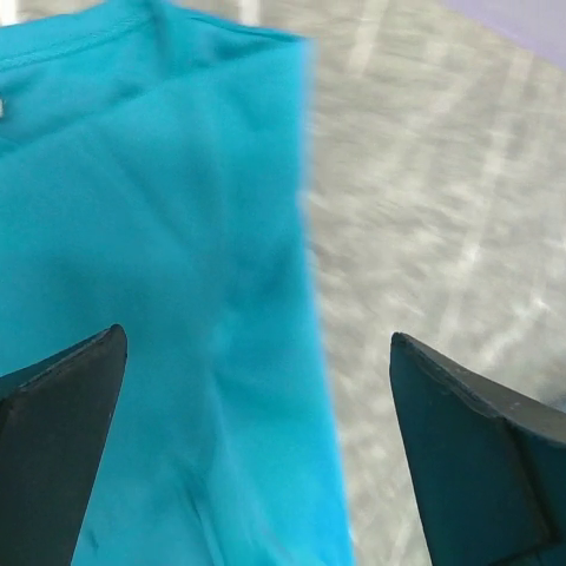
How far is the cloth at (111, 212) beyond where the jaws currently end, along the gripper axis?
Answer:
around 57 mm
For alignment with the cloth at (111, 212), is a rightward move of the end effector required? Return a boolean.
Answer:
false
